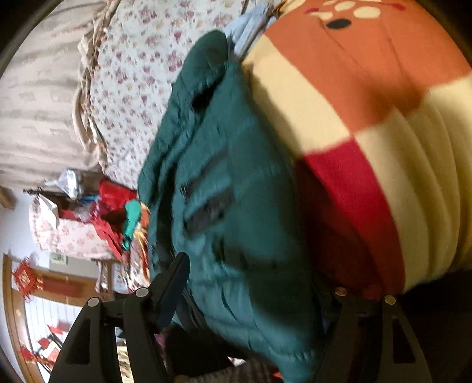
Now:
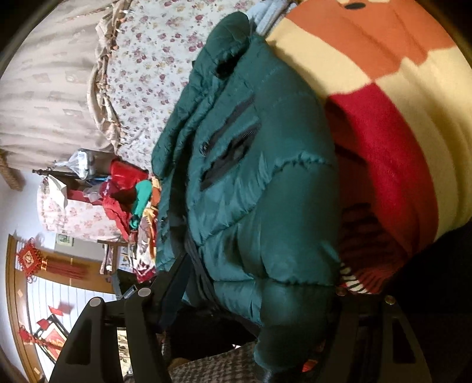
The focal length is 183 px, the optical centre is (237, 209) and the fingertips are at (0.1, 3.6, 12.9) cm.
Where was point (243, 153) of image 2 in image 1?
[219, 216]
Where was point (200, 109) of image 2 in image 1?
[180, 142]
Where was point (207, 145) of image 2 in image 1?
[186, 189]
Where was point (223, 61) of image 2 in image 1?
[198, 93]
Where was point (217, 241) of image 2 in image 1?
[203, 291]
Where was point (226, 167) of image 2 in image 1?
[205, 223]
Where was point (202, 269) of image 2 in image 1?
[192, 302]
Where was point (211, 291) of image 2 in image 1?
[203, 322]
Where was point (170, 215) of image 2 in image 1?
[159, 248]
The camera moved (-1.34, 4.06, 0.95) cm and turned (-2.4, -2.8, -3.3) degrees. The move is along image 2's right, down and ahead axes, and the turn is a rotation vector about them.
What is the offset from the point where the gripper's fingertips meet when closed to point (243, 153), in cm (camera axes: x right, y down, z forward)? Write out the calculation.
In image 1: (219, 216)
Lens distortion: small
Without the rotation = (219, 216) rotated by (2.4, 2.8, 3.3) degrees = (228, 208)
Parallax in y = 208 − 153 = 55 px
Pixels from centre = 208 − 209 = -1 px
Depth = (focal length × move down − pixels from centre × move ahead) ÷ parallax = (183 × 4.06 − (-1) × 0.95) ÷ 55 = (742.98 − (-0.95)) ÷ 55 = 743.93 ÷ 55 = 13.5 cm
Right of the camera ≈ 0.4 cm
Down from the camera ≈ -4.3 cm
From the fingertips = (right, down, depth) − fingertips = (0.4, -4.3, 13.5) − (0.1, 3.6, 12.9) = (0.3, -7.9, 0.6) cm
Would closing now pinch that exact spot? no
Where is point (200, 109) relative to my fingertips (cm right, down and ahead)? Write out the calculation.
In image 1: (180, 142)
Lens distortion: too large to triangulate
Depth by eye ≈ 26.6 cm
Right of the camera ≈ -6.2 cm
Down from the camera ≈ -16.6 cm
From the fingertips = (right, down, depth) − fingertips = (-6.2, -16.6, 26.6) − (0.1, 3.6, 12.9) = (-6.3, -20.2, 13.7) cm
Would closing now pinch that exact spot? no
